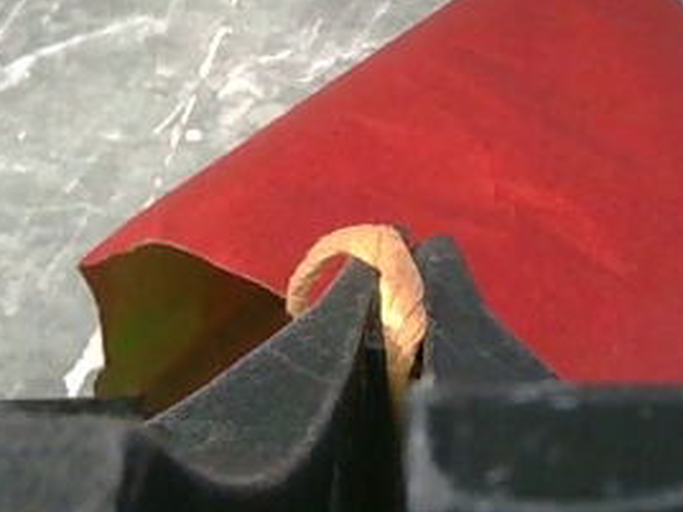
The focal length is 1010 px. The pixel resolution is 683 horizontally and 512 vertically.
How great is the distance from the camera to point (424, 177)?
32.5 cm

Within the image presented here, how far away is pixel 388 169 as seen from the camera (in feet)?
1.066

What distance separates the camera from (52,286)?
1.841ft

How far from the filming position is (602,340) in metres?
0.303

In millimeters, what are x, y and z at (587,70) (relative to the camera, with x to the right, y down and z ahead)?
(91, -68, 358)

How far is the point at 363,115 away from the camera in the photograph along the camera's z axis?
0.338m

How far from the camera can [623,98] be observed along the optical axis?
35.0 cm

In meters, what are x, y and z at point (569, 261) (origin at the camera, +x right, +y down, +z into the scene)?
(0.072, 0.002, 0.312)

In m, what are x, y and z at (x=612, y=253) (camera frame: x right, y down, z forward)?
(0.086, -0.001, 0.314)

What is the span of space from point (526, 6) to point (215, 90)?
22.4 centimetres

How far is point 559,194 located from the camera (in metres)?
0.324

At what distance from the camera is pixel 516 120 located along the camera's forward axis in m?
0.341

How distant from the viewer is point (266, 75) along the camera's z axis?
54.5 cm
